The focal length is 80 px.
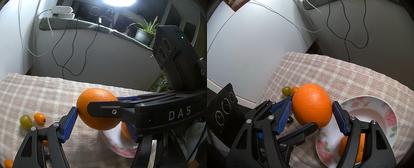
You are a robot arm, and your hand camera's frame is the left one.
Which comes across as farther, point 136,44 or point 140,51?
point 140,51

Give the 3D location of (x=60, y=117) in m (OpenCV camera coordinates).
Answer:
(-0.101, 0.079, 0.167)

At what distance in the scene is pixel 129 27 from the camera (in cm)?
99.6

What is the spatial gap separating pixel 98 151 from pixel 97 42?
50.1 cm

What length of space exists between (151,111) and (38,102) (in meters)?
0.23

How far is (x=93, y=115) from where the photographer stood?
94 millimetres

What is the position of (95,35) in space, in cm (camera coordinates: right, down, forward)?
(-4.6, -27.5, 41.2)

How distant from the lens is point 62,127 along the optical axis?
0.224 ft

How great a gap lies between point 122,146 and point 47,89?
0.25 metres

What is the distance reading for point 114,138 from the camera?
16.2cm

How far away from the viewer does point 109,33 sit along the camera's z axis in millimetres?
418

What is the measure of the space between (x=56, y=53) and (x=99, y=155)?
516 mm

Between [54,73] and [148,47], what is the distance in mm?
720

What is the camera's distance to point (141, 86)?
84.7 cm

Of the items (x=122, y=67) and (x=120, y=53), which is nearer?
(x=120, y=53)

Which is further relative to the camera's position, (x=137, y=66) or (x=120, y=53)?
(x=137, y=66)

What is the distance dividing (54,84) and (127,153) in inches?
10.65

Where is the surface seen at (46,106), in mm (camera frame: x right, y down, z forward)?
(-144, 56, 168)

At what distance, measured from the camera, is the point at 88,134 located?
163 mm

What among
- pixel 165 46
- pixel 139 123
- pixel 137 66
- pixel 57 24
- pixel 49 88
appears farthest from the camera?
pixel 137 66

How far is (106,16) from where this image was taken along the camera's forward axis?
44.7 cm

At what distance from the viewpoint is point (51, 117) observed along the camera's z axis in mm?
157

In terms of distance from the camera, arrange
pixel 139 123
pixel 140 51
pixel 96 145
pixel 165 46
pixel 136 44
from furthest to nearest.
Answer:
pixel 140 51 → pixel 136 44 → pixel 96 145 → pixel 165 46 → pixel 139 123
